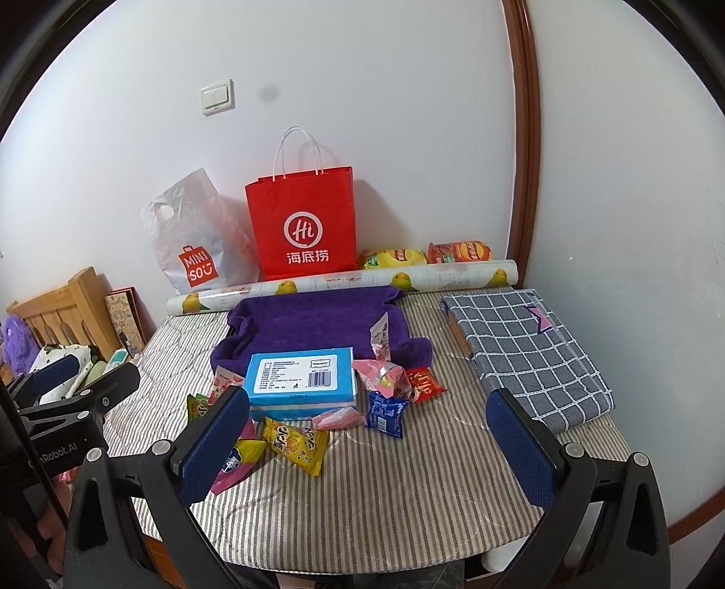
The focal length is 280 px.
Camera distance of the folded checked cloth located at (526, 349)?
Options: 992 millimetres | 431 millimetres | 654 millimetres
431 millimetres
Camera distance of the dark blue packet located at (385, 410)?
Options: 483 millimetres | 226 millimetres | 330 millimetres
330 millimetres
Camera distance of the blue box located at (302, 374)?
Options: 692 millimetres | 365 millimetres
365 millimetres
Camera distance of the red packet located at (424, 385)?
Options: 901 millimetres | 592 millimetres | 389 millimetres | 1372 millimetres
389 millimetres
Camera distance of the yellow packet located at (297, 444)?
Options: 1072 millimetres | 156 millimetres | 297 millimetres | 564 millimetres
297 millimetres
